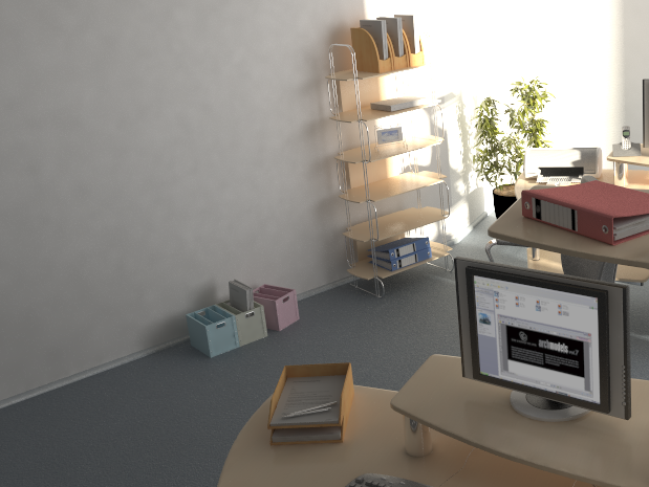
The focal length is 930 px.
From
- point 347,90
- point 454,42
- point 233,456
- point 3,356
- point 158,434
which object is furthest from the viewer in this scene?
point 454,42

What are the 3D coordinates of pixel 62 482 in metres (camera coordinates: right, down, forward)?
(-1.15, 1.05, 4.25)

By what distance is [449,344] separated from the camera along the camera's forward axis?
5.07 meters

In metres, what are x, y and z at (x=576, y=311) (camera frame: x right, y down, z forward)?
(0.65, 0.18, 2.38)

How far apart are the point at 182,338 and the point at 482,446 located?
10.9ft

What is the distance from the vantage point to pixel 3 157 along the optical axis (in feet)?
15.6

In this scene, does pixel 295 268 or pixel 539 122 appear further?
pixel 539 122

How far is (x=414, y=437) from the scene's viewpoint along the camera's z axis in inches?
107

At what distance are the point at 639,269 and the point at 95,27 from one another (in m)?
3.17

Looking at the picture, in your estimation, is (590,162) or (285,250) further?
(285,250)

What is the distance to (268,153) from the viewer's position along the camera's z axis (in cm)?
561

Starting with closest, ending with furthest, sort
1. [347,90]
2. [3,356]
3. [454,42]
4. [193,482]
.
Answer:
[193,482] < [3,356] < [347,90] < [454,42]

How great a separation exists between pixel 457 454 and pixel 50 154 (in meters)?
3.01

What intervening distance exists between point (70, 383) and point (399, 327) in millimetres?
1828

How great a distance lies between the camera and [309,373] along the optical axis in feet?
10.3

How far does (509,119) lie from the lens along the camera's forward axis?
6940mm

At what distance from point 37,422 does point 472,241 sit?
10.4ft

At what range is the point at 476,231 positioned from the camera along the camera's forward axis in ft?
22.2

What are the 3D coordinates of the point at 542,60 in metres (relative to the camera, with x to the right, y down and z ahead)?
(1.59, -1.34, 6.66)

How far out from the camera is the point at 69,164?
16.3 ft

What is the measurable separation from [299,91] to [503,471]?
3470mm

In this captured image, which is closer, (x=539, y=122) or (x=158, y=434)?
(x=158, y=434)

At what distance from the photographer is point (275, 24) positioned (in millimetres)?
5442
